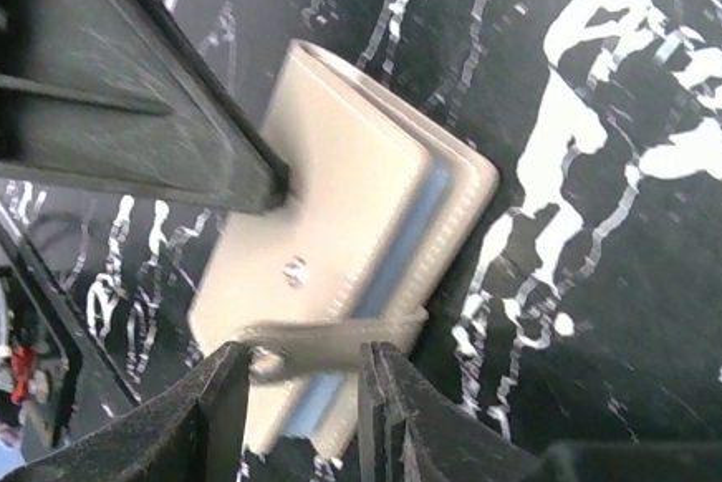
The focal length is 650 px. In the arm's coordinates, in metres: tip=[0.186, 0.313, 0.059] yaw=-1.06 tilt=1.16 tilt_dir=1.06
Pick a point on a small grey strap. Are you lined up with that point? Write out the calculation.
Small grey strap: pixel (323, 340)
Spot straight below the gripper: (302, 352)
Gap right in the image ≈ -0.001 m
Gap up in the image ≈ 0.003 m
Image right, in the arm's axes = (cos(yaw), sin(yaw)) = (cos(-1.06), sin(-1.06)) = (0.489, -0.872)
Image up, in the arm's axes = (-sin(yaw), cos(yaw)) = (0.872, 0.489)
Move = gap right × image right + gap up × image up = -0.001 × (0.489, -0.872) + 0.003 × (0.872, 0.489) = (0.002, 0.002) m
New position = tip + move = (0.186, 0.313) + (0.002, 0.002) = (0.188, 0.315) m
Distance to move = √(0.002² + 0.002²) = 0.003 m
Lined up (within 0.02 m)? 0.003 < 0.02, so yes
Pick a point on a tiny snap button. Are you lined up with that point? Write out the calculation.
Tiny snap button: pixel (290, 270)
Spot straight below the gripper: (302, 352)
Gap right in the image ≈ -0.028 m
Gap up in the image ≈ 0.020 m
Image right, in the arm's axes = (cos(yaw), sin(yaw)) = (cos(-1.06), sin(-1.06)) = (0.489, -0.872)
Image up, in the arm's axes = (-sin(yaw), cos(yaw)) = (0.872, 0.489)
Move = gap right × image right + gap up × image up = -0.028 × (0.489, -0.872) + 0.020 × (0.872, 0.489) = (0.004, 0.034) m
New position = tip + move = (0.186, 0.313) + (0.004, 0.034) = (0.190, 0.347) m
Distance to move = √(0.004² + 0.034²) = 0.034 m
Lined up (within 0.02 m)? 0.034 ≥ 0.02, so no
